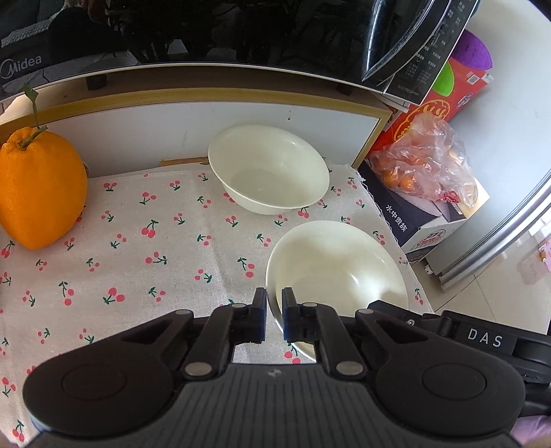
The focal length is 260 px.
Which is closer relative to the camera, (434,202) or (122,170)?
(122,170)

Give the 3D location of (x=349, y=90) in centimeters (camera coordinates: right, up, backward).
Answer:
(10.2, 19.4, -29.9)

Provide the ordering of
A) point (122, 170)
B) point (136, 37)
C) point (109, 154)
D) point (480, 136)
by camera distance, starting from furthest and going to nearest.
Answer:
1. point (480, 136)
2. point (122, 170)
3. point (109, 154)
4. point (136, 37)

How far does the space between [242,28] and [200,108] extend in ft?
0.341

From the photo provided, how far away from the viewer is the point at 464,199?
17.87 inches

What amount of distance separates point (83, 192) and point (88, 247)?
0.152ft

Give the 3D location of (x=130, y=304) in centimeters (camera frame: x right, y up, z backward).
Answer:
(-10.6, -5.3, -16.3)

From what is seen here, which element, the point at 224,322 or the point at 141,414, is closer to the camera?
the point at 141,414

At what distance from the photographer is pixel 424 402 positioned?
0.041 m

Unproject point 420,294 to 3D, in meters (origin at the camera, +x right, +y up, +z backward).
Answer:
(0.160, -0.066, -0.240)

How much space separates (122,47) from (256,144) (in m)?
0.168

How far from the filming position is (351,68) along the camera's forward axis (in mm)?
198

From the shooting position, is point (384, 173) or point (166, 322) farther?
point (384, 173)

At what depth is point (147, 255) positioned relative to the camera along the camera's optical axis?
7.47 inches

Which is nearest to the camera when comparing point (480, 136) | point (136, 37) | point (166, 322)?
point (166, 322)

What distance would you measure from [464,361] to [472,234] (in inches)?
27.54

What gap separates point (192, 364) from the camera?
6.0 centimetres

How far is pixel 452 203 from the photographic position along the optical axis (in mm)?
552

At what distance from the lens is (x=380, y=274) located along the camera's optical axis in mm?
196

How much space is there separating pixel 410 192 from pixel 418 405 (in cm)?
49.9

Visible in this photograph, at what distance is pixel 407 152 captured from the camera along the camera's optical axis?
0.470 meters

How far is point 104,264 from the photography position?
0.173 metres

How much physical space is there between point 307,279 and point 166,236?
12.2 cm
